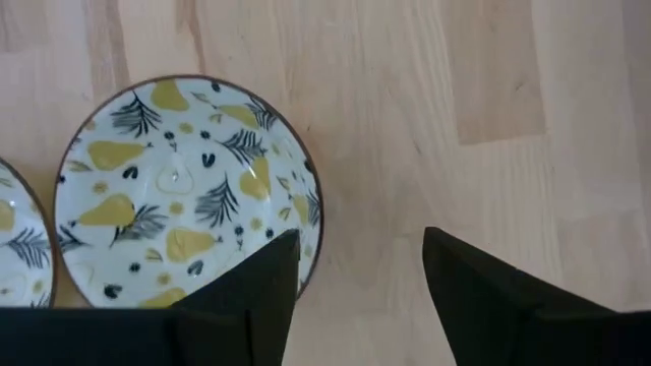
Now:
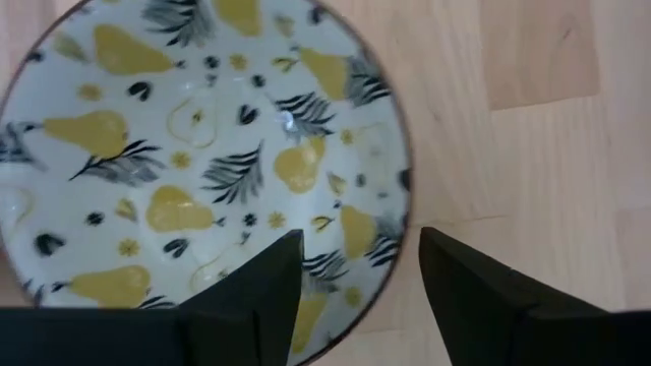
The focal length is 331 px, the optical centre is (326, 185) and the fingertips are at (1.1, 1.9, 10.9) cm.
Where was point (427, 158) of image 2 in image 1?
[412, 179]
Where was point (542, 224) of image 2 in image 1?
[502, 231]
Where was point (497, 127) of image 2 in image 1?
[465, 158]
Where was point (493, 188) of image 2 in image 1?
[463, 204]
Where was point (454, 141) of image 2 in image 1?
[432, 168]
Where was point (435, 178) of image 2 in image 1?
[419, 195]
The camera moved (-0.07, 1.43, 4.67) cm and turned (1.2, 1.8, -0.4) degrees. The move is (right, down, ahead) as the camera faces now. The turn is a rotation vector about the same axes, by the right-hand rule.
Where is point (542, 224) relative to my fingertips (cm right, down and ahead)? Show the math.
In image 1: (502, 231)
Lens distortion: small
With the camera's turn undone = (502, 231) rotated by (-1.2, -1.8, 0.4) degrees = (489, 238)
Shift in x = 489 − 542 = -53 px
Pixels from centre = 489 − 326 = 163 px
Depth = (focal length × move right − pixels from centre × move ahead) / shift = (331 × (-0.07) − 163 × 4.67) / (-53) = (-23.17 − 761.21) / (-53) = -784.38 / (-53) = 14.8 cm
Right of the camera ≈ 9.8 cm
Down from the camera ≈ 1.8 cm
From the fingertips = (right, down, depth) − fingertips = (9.8, 1.8, 14.8) − (1.1, 1.9, 10.9) = (8.7, -0.1, 3.9) cm
If I closed now, would that point be between the fingertips? no
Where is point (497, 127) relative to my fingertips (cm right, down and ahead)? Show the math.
In image 1: (465, 158)
Lens distortion: small
With the camera's turn undone = (465, 158) rotated by (-1.2, -1.8, 0.4) degrees = (453, 166)
Shift in x = 453 − 497 = -44 px
Pixels from centre = 453 − 326 = 127 px
Depth = (focal length × move right − pixels from centre × move ahead) / shift = (331 × (-0.07) − 127 × 4.67) / (-44) = (-23.17 − 593.09) / (-44) = -616.26 / (-44) = 14.0 cm
Right of the camera = (x − centre x) × depth / focal length = (497 − 326) × 14.0 / 331 = 7.2 cm
Down from the camera = (y − centre y) × depth / focal length = (127 − 185) × 14.0 / 331 = -2.5 cm
From the fingertips = (right, down, depth) − fingertips = (7.2, -2.5, 14.0) − (1.1, 1.9, 10.9) = (6.1, -4.4, 3.1) cm
If I closed now, would that point be between the fingertips? no
